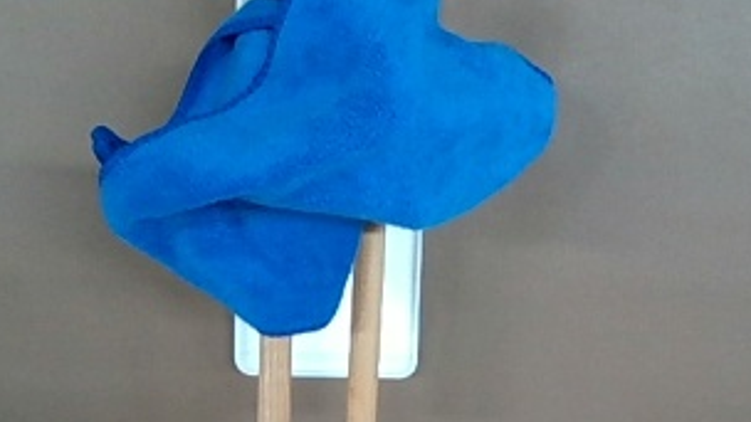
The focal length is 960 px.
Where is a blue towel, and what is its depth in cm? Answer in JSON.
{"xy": [332, 114], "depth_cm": 35.9}
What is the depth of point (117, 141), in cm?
37.8
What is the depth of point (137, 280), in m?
0.552
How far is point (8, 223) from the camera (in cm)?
54.3
